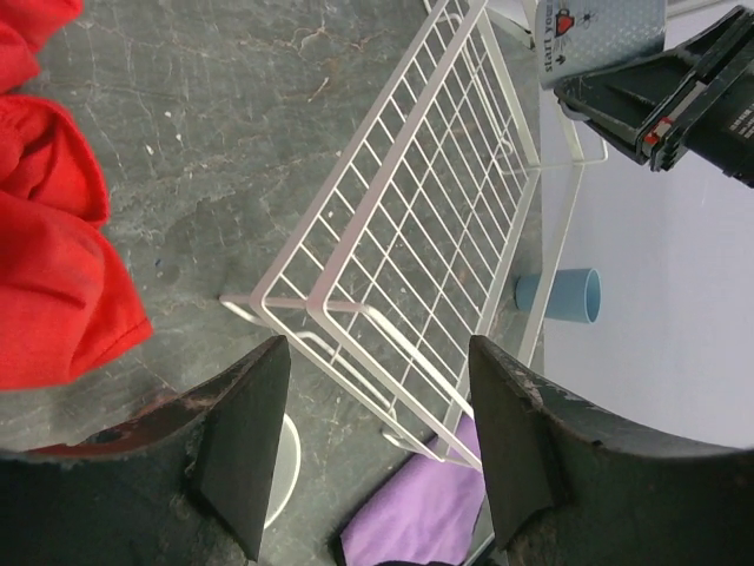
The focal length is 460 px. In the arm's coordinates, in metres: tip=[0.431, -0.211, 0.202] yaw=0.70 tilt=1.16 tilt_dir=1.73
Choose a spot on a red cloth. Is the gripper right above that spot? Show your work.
Red cloth: pixel (72, 311)
Going straight down, the gripper lands at: (149, 323)
Offset right in the picture ≈ -0.047 m
Offset up in the picture ≈ 0.008 m
Picture right, in the arm's axes = (cos(yaw), sin(yaw)) = (cos(0.70), sin(0.70)) = (0.765, 0.644)
Picture up, in the arm's axes = (-sin(yaw), cos(yaw)) = (-0.644, 0.765)
Move = offset right × picture right + offset up × picture up = -0.047 × (0.765, 0.644) + 0.008 × (-0.644, 0.765) = (-0.041, -0.024) m
New position = tip + move = (0.431, -0.211) + (-0.041, -0.024) = (0.390, -0.235) m
Length of the move = √((-0.041)² + (-0.024)²) = 0.048 m
Lined up (within 0.02 m)? 0.048 ≥ 0.02, so no
